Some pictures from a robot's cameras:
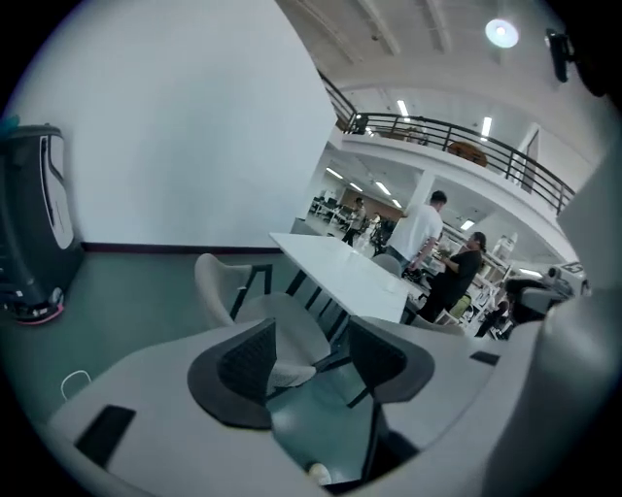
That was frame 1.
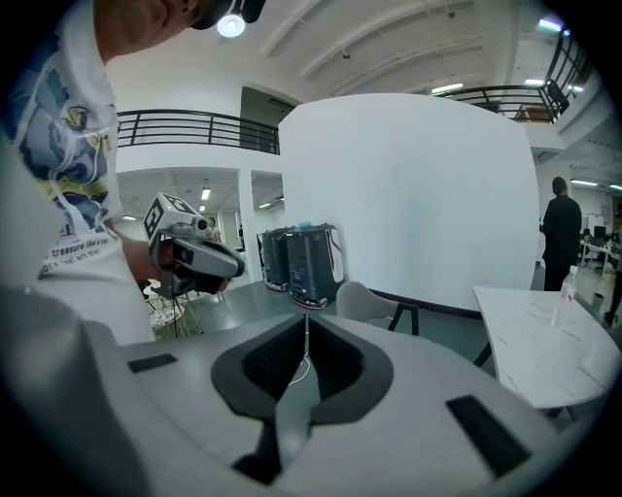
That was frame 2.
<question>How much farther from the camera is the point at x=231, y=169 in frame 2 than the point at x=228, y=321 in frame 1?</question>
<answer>92.1 in</answer>
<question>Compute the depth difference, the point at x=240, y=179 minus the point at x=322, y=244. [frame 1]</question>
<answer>~13.3 in</answer>
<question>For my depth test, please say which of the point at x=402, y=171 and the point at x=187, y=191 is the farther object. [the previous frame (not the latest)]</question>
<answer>the point at x=402, y=171</answer>
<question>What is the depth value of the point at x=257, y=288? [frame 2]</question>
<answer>~104.2 in</answer>
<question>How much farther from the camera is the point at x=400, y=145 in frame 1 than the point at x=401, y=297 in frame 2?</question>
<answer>26.2 in</answer>
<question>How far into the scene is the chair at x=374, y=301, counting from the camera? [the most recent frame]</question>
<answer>~31.8 in</answer>
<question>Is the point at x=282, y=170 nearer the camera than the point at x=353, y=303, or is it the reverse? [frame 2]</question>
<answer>the point at x=353, y=303</answer>
